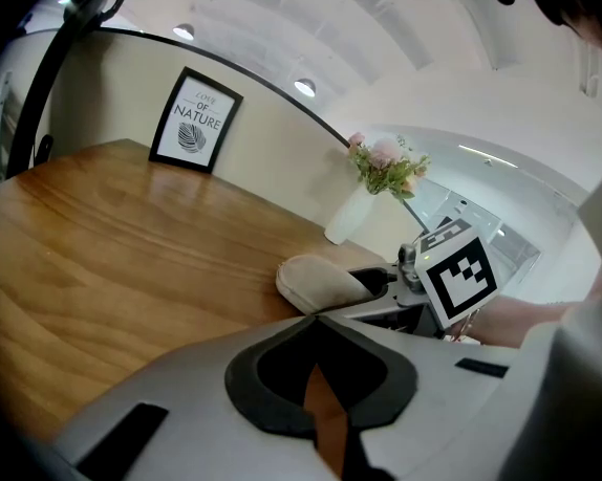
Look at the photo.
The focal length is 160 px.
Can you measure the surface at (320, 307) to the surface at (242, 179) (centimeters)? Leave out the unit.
37.2
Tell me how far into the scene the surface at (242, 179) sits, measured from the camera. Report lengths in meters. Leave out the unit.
0.392
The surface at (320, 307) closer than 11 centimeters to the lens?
no
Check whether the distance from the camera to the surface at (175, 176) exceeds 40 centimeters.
no
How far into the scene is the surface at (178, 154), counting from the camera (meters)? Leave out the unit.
0.279
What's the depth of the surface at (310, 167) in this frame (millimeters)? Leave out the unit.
425
